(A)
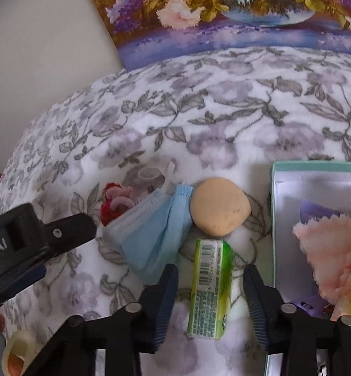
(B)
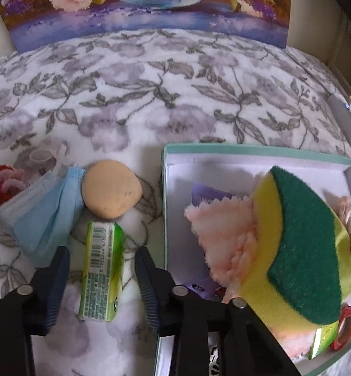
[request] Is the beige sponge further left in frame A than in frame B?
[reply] no
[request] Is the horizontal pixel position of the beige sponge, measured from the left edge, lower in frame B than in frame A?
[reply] yes
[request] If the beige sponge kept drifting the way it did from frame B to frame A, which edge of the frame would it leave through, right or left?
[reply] right
